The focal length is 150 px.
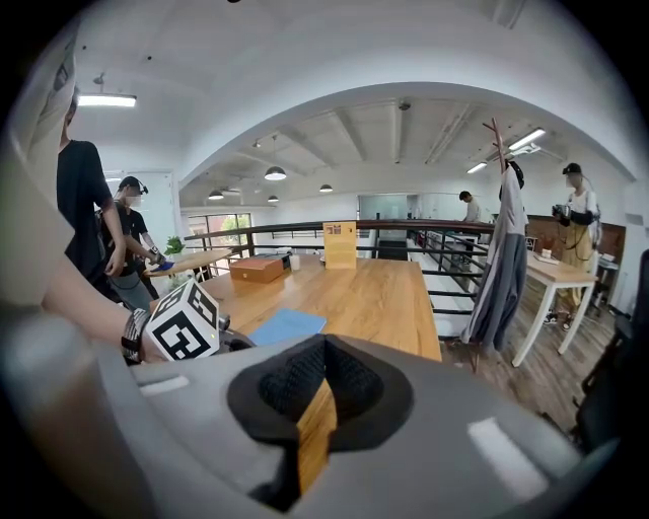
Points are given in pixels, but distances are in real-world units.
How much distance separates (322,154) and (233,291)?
5.86 meters

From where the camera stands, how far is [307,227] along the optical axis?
141.5 cm

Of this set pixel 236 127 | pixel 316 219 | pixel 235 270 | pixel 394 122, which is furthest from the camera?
pixel 316 219

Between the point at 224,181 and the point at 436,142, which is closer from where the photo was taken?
the point at 436,142

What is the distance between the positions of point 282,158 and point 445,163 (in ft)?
20.45

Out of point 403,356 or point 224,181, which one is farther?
point 224,181

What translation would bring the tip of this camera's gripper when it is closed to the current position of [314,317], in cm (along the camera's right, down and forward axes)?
(-2.5, 10.9, 28.8)

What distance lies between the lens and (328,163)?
5417mm

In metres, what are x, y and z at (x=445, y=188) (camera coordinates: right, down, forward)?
(4.657, -2.741, 4.762)

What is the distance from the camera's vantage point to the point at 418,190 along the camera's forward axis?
5.19 metres

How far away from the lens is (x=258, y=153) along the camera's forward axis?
4059 millimetres

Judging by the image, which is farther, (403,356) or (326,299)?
(326,299)

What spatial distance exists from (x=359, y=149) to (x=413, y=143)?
1825mm

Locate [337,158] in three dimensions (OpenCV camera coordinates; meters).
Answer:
(0.410, -3.903, 5.355)

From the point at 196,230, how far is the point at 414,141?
8.23 metres

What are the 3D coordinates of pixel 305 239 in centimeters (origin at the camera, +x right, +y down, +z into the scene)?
(-97.7, -84.7, 700.5)

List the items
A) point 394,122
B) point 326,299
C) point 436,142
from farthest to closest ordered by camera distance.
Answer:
point 436,142 > point 394,122 > point 326,299

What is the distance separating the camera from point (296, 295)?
0.53 meters

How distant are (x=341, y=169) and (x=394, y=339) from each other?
22.130 ft

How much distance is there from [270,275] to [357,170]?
20.858ft

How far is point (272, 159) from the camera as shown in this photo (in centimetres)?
458.2

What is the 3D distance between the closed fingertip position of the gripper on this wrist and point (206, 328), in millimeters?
137

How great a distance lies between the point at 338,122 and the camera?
10.373 ft

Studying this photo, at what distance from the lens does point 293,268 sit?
2.620 ft

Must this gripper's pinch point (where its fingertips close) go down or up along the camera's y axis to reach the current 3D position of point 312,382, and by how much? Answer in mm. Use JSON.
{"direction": "down", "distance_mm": 28}

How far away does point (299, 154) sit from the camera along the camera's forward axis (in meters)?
4.66

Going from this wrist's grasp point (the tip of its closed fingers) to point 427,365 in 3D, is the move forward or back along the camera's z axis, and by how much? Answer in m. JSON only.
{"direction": "back", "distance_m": 0.052}
